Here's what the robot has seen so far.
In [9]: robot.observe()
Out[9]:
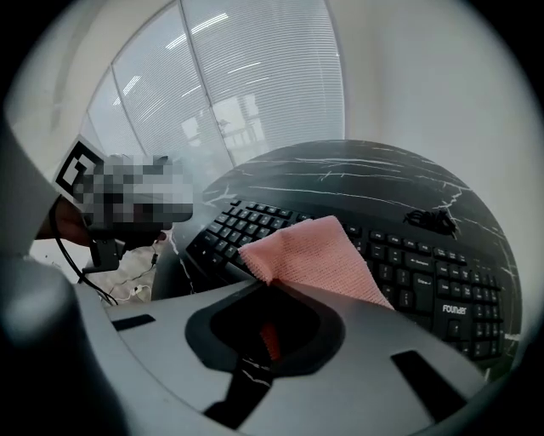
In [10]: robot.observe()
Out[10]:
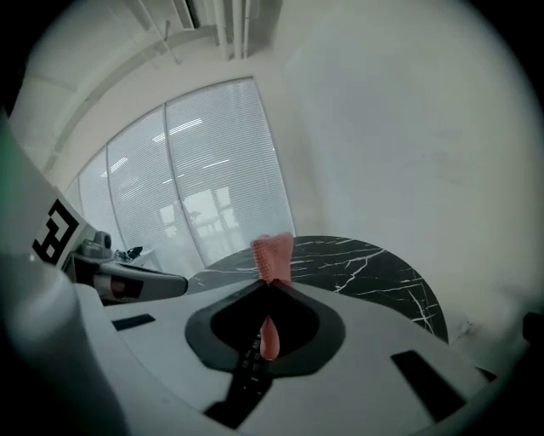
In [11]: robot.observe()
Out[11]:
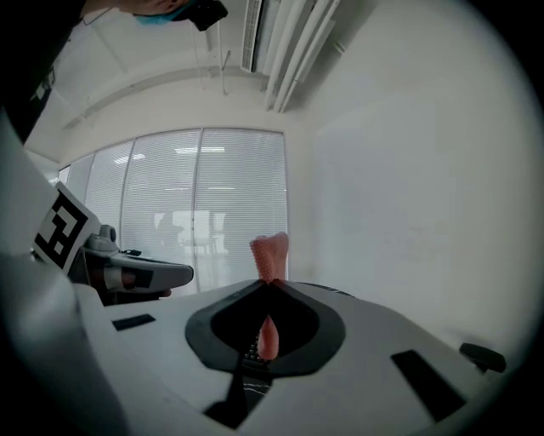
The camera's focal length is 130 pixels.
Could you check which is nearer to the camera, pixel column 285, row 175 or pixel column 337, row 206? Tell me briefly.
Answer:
Pixel column 337, row 206, it seems.
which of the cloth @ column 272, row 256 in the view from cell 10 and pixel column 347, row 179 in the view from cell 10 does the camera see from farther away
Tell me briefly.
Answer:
Pixel column 347, row 179 in the view from cell 10.
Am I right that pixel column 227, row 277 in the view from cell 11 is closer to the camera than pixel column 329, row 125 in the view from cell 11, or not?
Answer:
Nope.
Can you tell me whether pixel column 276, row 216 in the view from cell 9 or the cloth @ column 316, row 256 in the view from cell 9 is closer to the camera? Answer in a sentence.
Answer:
The cloth @ column 316, row 256 in the view from cell 9 is in front.
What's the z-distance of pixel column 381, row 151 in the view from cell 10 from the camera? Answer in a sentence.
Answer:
Its depth is about 46.5 centimetres.
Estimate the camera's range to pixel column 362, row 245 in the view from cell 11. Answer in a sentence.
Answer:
Its depth is about 79.3 centimetres.
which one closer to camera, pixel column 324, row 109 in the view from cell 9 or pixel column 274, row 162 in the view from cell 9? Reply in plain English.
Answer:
Going with pixel column 274, row 162 in the view from cell 9.
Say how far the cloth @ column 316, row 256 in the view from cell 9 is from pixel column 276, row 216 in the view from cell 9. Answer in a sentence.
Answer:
That's roughly 7.7 centimetres.
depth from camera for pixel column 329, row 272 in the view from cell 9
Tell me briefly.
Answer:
10.8 centimetres or so.
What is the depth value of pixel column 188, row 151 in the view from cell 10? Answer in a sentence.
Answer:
It's about 106.7 centimetres away.
